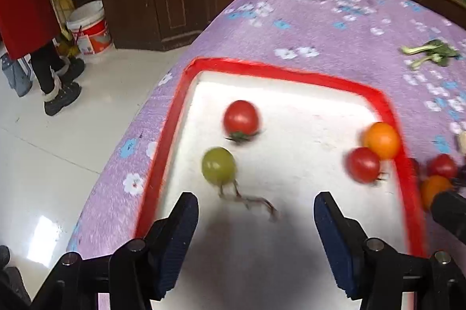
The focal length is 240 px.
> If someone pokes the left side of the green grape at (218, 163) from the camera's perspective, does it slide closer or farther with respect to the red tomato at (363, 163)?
closer
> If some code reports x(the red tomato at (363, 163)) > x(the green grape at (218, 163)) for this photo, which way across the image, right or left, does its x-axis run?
right
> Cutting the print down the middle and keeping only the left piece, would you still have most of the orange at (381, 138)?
no
